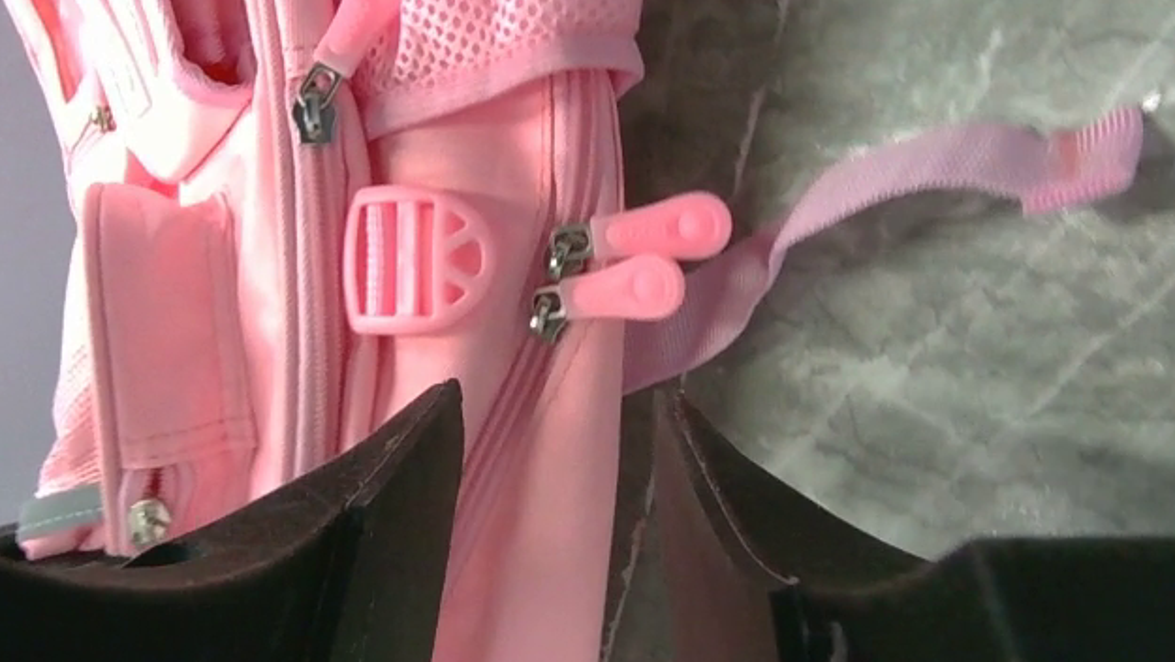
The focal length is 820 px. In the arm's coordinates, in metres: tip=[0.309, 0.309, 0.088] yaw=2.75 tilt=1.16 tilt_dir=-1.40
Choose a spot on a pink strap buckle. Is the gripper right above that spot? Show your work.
Pink strap buckle: pixel (420, 239)
Going straight down, the gripper lands at: (805, 381)
Offset right in the picture ≈ -0.030 m
Offset up in the picture ≈ 0.032 m
Picture right, in the arm's axes = (cos(yaw), sin(yaw)) = (cos(2.75), sin(2.75)) = (-0.924, 0.382)
Picture up, in the arm's axes = (-sin(yaw), cos(yaw)) = (-0.382, -0.924)
Move = offset right × picture right + offset up × picture up = -0.030 × (-0.924, 0.382) + 0.032 × (-0.382, -0.924) = (0.015, -0.041) m
New position = tip + move = (0.309, 0.309) + (0.015, -0.041) = (0.324, 0.268) m
Length of the move = √(0.015² + (-0.041)²) = 0.044 m
Lined up (within 0.02 m)? 0.044 ≥ 0.02, so no
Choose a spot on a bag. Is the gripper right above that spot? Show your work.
Bag: pixel (329, 27)
Going straight down, the gripper lands at: (805, 381)
Offset right in the picture ≈ -0.040 m
Offset up in the picture ≈ 0.074 m
Picture right, in the arm's axes = (cos(yaw), sin(yaw)) = (cos(2.75), sin(2.75)) = (-0.924, 0.382)
Picture up, in the arm's axes = (-sin(yaw), cos(yaw)) = (-0.382, -0.924)
Move = offset right × picture right + offset up × picture up = -0.040 × (-0.924, 0.382) + 0.074 × (-0.382, -0.924) = (0.009, -0.084) m
New position = tip + move = (0.309, 0.309) + (0.009, -0.084) = (0.318, 0.225) m
Length of the move = √(0.009² + (-0.084)²) = 0.084 m
Lined up (within 0.02 m)? 0.084 ≥ 0.02, so no
